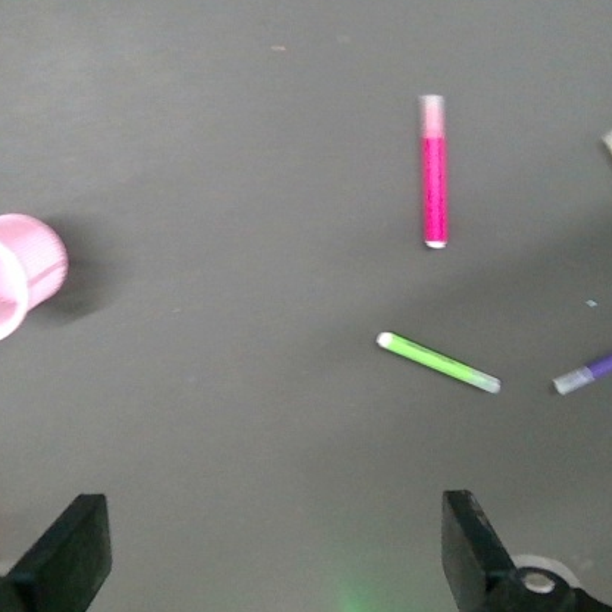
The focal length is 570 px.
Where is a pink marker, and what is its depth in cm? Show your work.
Location: (431, 105)
Endpoints: (432, 96), (436, 247)
Size in pixels = √((436 − 432)² + (247 − 96)²) = 151 px
Actual size ≈ 13.2 cm
Depth = focal length × actual size ÷ size in pixels = 570 × 13.2 ÷ 151 = 49.8 cm
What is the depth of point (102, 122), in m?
0.479
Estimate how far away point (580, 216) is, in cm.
53.9
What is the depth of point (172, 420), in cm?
56.8
